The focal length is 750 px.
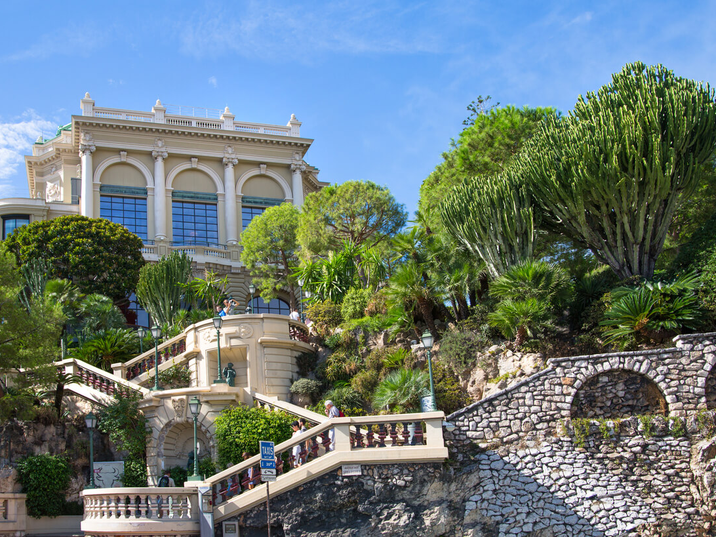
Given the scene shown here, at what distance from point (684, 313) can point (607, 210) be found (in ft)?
15.2

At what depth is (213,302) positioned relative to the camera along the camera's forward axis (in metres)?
32.2

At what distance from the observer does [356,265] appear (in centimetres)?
3063

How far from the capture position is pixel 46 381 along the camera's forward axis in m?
22.2

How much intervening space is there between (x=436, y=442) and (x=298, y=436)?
3353mm

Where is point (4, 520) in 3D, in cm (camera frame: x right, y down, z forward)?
(-899, 640, 1926)

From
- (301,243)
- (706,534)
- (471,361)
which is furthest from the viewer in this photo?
(301,243)

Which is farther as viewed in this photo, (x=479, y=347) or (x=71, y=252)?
(x=71, y=252)

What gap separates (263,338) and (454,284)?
645cm

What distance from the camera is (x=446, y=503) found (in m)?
18.3

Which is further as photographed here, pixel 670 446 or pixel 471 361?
pixel 471 361

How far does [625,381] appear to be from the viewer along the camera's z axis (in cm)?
1953

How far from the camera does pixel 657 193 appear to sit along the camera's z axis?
884 inches

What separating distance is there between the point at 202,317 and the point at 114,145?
18.1 metres

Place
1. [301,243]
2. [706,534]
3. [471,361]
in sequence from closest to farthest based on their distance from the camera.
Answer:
[706,534], [471,361], [301,243]

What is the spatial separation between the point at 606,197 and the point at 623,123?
2266 millimetres

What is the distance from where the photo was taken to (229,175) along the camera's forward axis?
45977mm

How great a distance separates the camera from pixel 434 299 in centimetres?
2487

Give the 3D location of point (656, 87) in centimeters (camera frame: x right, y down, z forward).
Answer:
(946, -573, 2365)

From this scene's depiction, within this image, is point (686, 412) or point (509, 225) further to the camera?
point (509, 225)

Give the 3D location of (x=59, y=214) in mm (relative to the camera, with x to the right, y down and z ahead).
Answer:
(-17319, -3156, 43880)

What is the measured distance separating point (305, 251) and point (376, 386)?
11.4m

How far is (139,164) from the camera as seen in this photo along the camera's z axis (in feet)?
147
